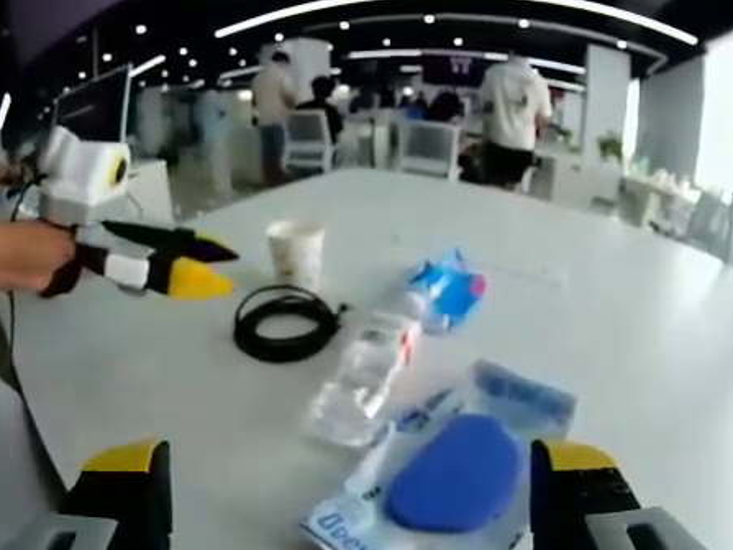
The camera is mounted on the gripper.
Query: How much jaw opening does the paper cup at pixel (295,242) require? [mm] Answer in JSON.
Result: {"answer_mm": 59}
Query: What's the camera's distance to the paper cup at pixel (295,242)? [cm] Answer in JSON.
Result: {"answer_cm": 39.5}
